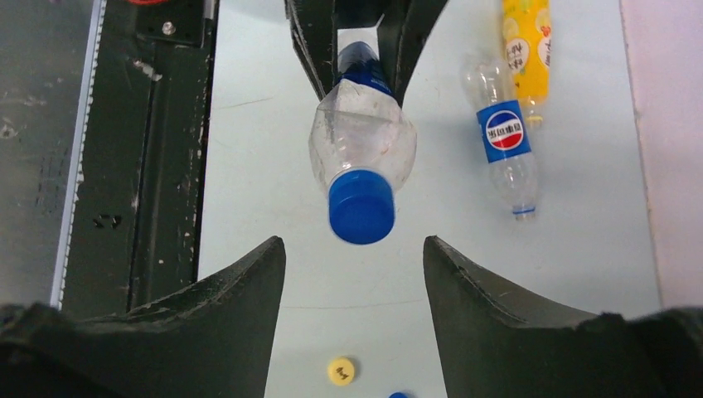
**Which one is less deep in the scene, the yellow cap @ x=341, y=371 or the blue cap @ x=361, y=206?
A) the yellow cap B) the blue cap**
B) the blue cap

